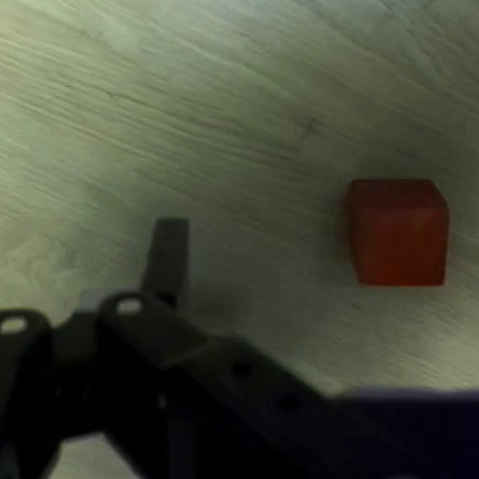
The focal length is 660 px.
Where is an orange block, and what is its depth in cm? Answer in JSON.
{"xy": [401, 243], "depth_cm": 28.9}
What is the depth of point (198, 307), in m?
0.35
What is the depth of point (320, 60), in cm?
31.0
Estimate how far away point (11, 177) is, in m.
0.34
